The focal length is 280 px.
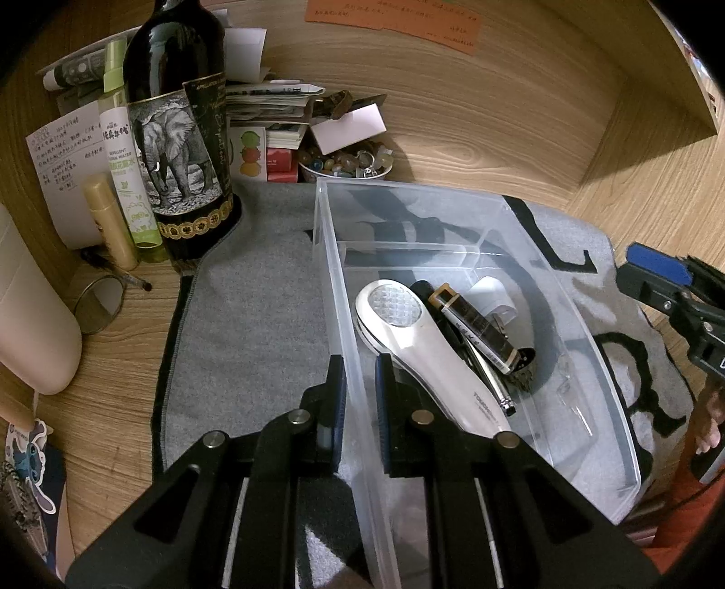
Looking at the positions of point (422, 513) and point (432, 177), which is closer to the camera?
point (422, 513)

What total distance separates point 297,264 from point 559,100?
1.509 feet

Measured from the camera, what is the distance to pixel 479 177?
0.389 metres

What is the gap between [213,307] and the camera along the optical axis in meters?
0.183

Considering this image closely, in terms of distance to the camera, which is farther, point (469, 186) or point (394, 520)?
point (469, 186)

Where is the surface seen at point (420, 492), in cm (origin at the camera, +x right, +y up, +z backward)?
(3.4, -11.9, -13.1)

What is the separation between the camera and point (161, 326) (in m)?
0.179

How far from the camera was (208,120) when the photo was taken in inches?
4.99

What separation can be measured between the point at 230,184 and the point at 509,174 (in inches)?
16.43

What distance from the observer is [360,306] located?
167 mm

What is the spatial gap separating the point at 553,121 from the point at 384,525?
1.708ft

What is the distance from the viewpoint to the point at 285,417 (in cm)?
7.6

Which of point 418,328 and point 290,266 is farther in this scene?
point 290,266

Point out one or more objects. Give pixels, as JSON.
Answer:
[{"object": "clear bin", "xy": [558, 293]}]

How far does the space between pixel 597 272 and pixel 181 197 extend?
1.699ft

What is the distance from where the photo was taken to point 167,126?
0.359ft

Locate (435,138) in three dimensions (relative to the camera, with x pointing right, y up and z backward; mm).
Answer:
(101, 213, -333)

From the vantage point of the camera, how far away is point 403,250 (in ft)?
0.787
